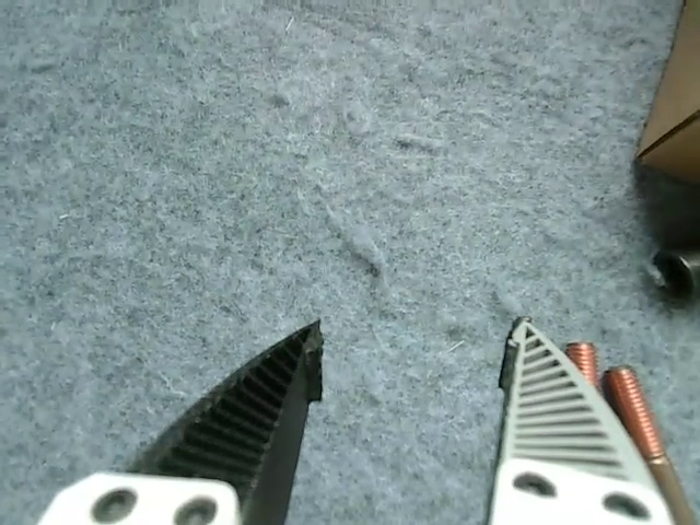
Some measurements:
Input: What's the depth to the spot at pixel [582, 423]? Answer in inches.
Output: About 3.5 in
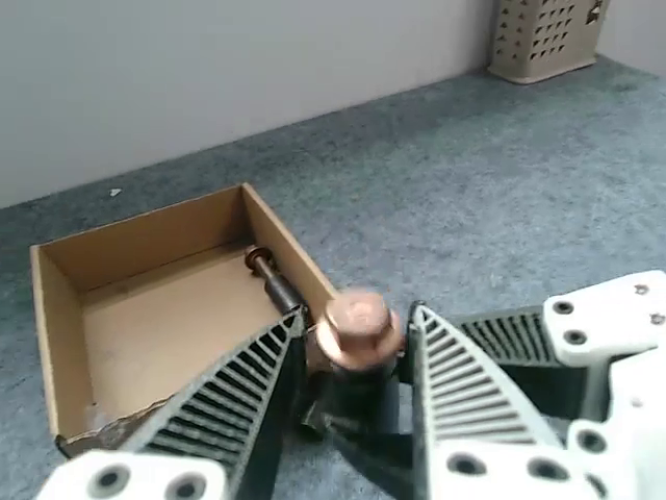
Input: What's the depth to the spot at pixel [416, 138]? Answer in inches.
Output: About 20.0 in
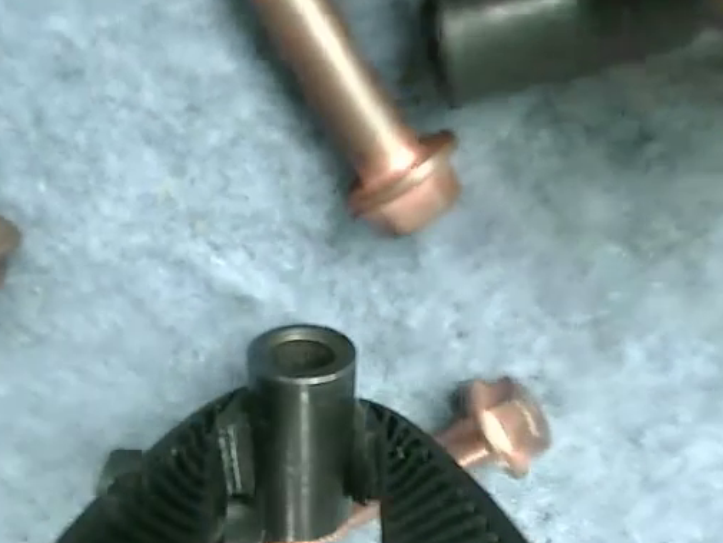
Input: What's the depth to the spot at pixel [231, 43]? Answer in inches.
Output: About 3.9 in
